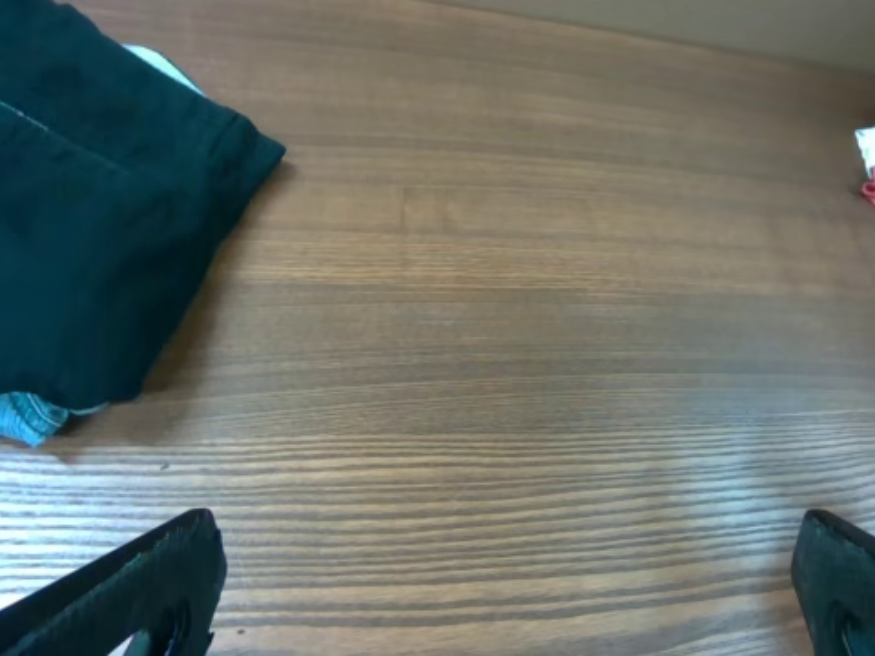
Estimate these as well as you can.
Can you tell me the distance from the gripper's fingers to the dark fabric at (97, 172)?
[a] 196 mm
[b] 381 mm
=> b
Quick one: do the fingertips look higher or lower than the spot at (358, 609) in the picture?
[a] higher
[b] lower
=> a
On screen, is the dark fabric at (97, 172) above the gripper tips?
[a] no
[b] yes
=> b
